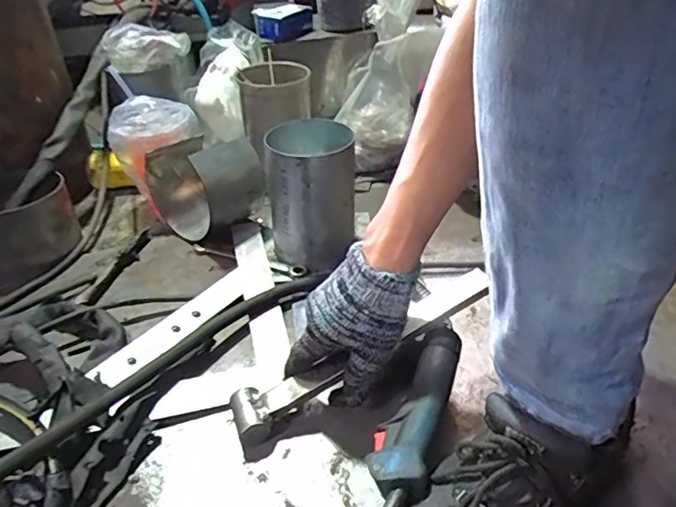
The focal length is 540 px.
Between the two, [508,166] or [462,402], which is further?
[462,402]

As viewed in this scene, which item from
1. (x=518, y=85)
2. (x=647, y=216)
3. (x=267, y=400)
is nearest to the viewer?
(x=518, y=85)

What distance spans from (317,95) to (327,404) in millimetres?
621

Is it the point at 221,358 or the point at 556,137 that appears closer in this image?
the point at 556,137

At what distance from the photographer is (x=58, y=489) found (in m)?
0.468

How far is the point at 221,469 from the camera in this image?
51.3 cm

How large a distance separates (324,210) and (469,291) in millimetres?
220

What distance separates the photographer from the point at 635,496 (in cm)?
47.6

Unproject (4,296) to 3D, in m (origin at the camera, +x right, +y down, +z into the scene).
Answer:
(-0.434, 0.055, 0.717)

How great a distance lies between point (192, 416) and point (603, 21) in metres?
0.504

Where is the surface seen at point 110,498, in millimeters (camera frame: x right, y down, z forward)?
(-203, 219, 495)

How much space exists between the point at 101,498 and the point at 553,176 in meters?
0.471

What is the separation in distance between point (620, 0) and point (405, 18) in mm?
750

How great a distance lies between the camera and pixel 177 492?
0.500m

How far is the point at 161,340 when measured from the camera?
0.634 metres

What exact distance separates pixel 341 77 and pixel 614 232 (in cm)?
83.3

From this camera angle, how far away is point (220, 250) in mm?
761

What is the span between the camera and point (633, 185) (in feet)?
0.776

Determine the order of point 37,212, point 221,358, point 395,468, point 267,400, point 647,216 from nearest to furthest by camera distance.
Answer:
point 647,216
point 395,468
point 267,400
point 221,358
point 37,212

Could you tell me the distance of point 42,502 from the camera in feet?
1.522

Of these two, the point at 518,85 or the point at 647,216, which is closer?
the point at 518,85

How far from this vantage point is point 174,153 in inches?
32.00

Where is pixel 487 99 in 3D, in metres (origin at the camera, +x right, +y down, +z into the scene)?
(0.069, -0.072, 0.247)
